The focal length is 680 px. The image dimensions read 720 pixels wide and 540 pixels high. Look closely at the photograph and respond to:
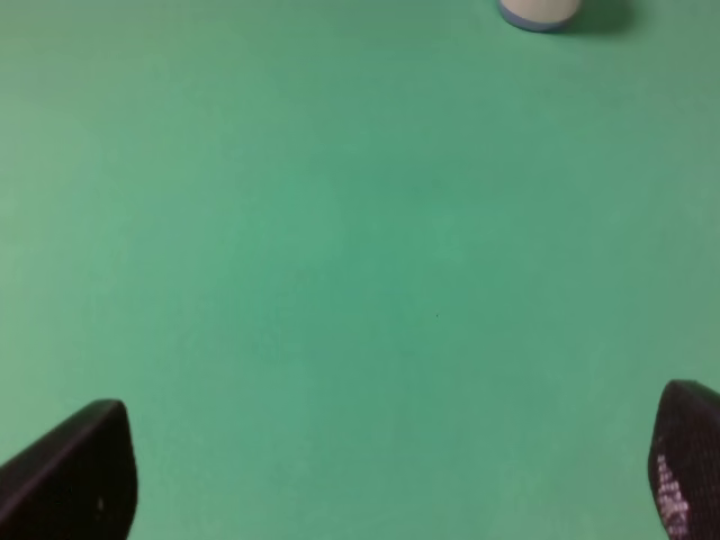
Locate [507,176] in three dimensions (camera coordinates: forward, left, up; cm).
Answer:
(44.3, -9.6, 5.8)

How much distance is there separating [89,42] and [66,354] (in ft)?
0.813

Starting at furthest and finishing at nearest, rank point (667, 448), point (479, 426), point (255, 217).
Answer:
1. point (255, 217)
2. point (479, 426)
3. point (667, 448)

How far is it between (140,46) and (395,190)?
0.221 metres

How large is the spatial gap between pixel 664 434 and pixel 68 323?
0.344 metres

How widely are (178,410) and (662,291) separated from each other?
0.918ft

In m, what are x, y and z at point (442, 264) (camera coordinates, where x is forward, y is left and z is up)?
(0.408, -0.050, 0.001)

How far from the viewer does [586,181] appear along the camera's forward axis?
44.1cm

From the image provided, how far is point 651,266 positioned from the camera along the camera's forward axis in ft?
1.344

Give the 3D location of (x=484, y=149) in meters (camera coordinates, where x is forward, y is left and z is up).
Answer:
(0.454, -0.083, 0.078)

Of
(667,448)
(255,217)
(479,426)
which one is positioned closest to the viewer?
(667,448)

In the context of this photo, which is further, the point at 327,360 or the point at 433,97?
the point at 433,97

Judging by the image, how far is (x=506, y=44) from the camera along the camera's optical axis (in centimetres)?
50.7

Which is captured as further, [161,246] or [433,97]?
[433,97]

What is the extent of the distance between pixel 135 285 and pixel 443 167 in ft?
0.673

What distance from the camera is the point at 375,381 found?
0.368 meters

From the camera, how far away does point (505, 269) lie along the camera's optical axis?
406 millimetres

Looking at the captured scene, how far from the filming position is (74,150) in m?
0.447

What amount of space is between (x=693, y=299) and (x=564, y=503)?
147 mm

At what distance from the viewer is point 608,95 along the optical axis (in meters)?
0.482

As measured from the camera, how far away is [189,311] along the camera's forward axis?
0.388 m

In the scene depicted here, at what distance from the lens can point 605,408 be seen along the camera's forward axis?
0.363 meters

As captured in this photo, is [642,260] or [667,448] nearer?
[667,448]
